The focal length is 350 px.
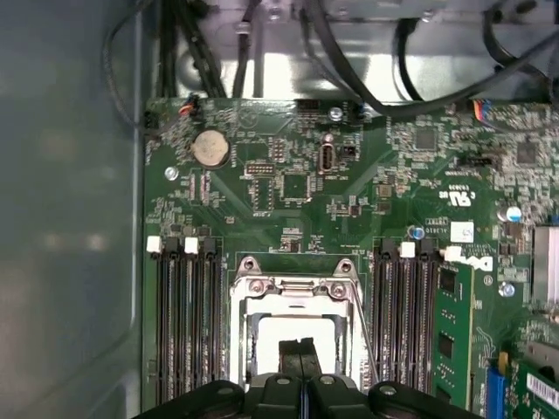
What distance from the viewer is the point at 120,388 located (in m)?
0.184

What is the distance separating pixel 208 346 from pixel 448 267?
5.53 inches

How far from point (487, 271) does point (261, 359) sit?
139 millimetres

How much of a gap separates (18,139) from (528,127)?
0.245 metres

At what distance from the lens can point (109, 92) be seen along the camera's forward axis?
0.547 ft

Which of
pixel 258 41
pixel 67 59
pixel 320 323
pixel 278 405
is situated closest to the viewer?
pixel 278 405

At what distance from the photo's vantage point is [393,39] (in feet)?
0.694

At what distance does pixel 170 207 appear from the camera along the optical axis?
0.203 meters

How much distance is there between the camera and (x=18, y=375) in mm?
113

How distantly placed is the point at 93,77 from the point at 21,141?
56 millimetres

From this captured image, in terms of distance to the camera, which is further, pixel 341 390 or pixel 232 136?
pixel 232 136

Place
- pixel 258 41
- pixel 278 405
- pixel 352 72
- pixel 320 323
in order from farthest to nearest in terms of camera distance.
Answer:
1. pixel 258 41
2. pixel 320 323
3. pixel 352 72
4. pixel 278 405

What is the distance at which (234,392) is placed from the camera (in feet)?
0.332

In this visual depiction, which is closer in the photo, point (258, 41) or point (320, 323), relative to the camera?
point (320, 323)

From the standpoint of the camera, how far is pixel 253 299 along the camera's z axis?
0.195 meters

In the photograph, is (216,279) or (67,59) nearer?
(67,59)

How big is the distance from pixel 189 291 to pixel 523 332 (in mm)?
195

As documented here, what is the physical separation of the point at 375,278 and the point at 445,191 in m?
0.064

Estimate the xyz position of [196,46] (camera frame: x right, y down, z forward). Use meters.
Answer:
(-0.049, -0.101, 0.208)

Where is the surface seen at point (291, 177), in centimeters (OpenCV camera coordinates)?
(0.8, -2.1, 20.1)

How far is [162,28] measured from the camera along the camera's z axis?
0.710 feet

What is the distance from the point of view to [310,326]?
0.193m

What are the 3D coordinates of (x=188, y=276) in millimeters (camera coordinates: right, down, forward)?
(-52, 36, 200)
